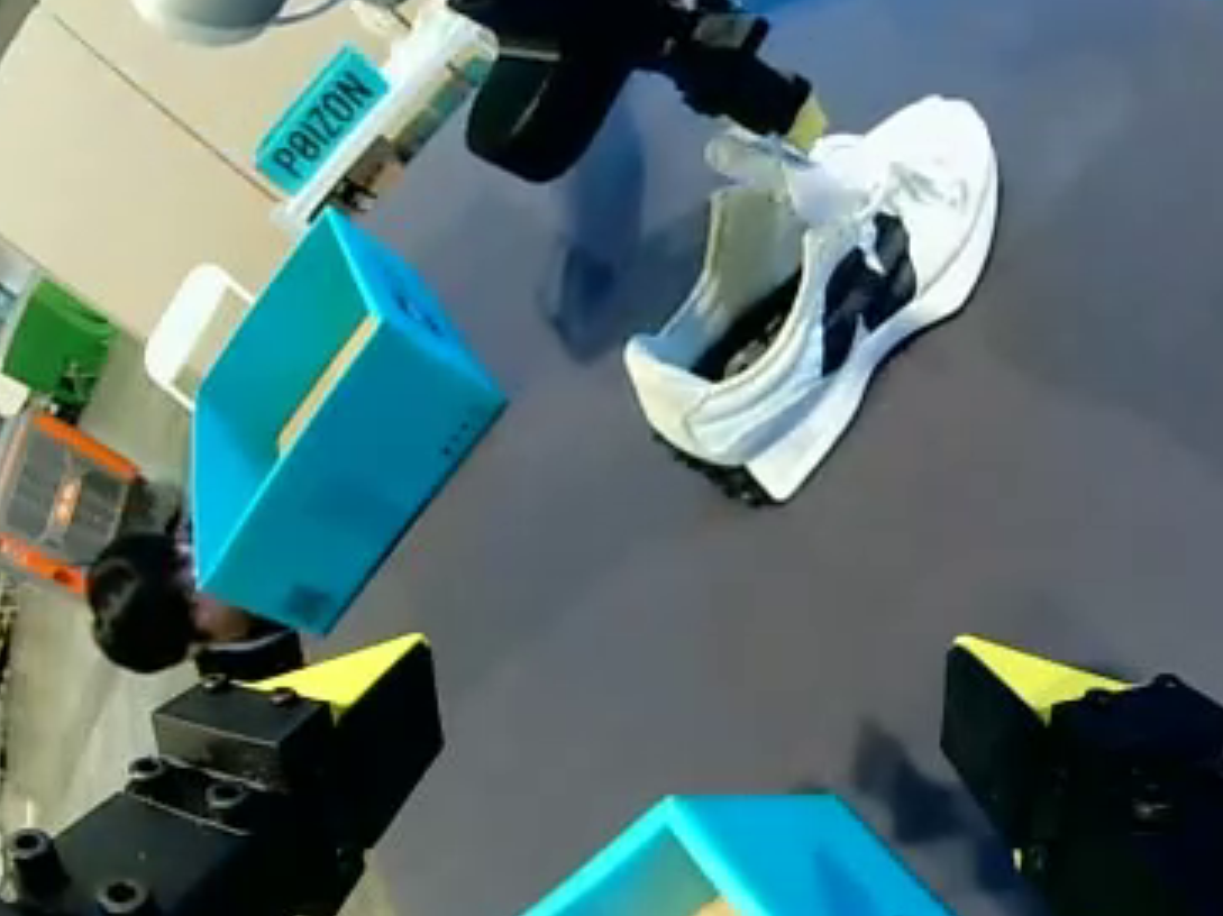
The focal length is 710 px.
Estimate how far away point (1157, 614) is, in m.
0.27
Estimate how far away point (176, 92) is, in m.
1.80
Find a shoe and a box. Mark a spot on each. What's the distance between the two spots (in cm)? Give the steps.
Shoe: pixel (847, 247), depth: about 36.1 cm
Box: pixel (345, 399), depth: about 50.1 cm
Difference in the image plane: about 35.7 cm
Depth difference = 50.1 - 36.1 = 14.0 cm
Straight-line distance = sqrt(difference in the image plane^2 + depth difference^2) = sqrt(35.7^2 + 14.0^2) = 38.3 cm
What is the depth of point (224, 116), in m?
1.93
